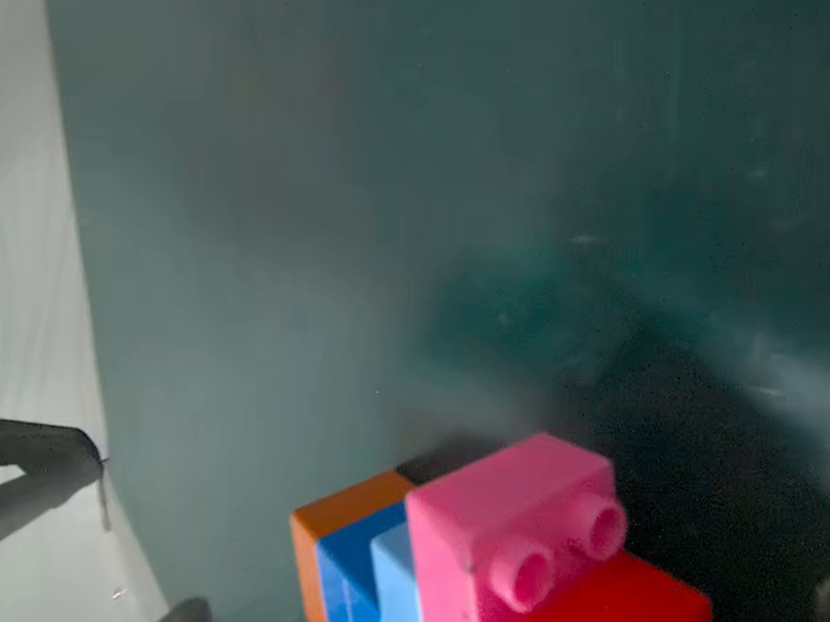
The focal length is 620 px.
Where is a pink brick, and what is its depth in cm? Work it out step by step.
Position in the image: (520, 518)
Edge pixels: (411, 492), (549, 595)
Apparent size = √((549 − 411)² + (595 − 492)²) = 172 px
Actual size ≈ 2.7 cm
Distance from the camera = focal length × actual size / apparent size = 620 × 2.7 / 172 = 9.7 cm
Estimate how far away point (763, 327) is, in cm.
10.0
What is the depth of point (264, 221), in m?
0.230
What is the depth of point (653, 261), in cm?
11.3
